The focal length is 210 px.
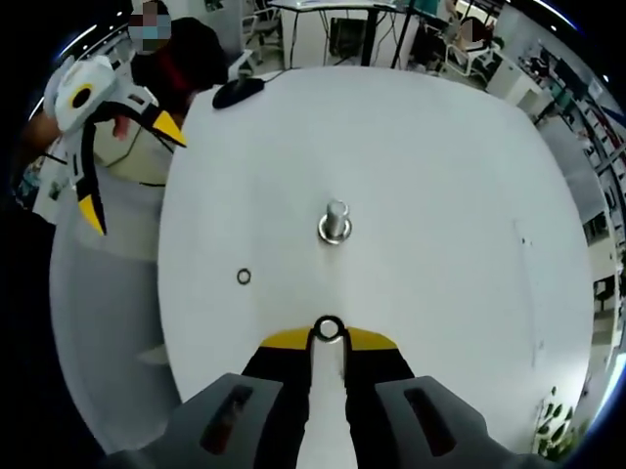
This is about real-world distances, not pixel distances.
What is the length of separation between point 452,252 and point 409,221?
0.074 meters

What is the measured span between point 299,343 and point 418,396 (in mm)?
57

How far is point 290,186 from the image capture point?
258 mm

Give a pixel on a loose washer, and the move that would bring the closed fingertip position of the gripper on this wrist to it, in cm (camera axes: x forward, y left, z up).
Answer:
(244, 277), offset (9.7, 9.1, 1.7)

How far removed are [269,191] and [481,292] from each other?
0.321m

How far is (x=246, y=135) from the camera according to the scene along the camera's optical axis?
0.288 metres

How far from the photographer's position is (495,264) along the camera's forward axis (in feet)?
0.745

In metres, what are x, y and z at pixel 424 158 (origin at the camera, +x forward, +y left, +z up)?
(0.278, -0.162, 0.126)

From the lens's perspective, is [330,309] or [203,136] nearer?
[330,309]

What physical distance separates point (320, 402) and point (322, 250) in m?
0.178

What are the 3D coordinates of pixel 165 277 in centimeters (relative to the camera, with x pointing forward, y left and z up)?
(22.0, 20.9, -5.1)

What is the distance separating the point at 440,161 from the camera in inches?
10.95

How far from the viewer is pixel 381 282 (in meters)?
0.222

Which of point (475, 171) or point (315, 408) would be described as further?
point (475, 171)

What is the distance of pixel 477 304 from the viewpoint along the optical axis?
211 millimetres

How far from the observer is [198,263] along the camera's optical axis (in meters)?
0.227

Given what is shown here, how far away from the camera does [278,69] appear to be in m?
1.570
